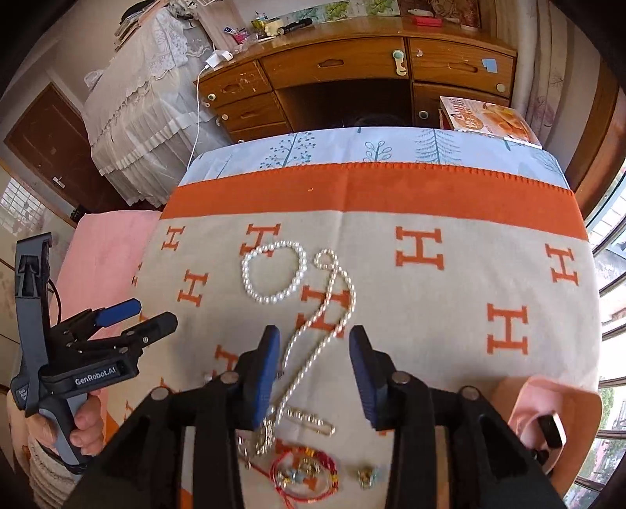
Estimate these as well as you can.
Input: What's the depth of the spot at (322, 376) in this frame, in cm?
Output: approximately 18.9 centimetres
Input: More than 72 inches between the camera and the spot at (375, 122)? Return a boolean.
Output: false
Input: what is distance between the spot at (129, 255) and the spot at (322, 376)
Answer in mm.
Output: approximately 745 millimetres
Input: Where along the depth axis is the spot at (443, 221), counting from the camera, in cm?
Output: approximately 21.0 centimetres
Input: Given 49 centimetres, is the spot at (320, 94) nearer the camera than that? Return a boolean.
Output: false
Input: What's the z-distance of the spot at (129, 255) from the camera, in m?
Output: approximately 0.605 metres
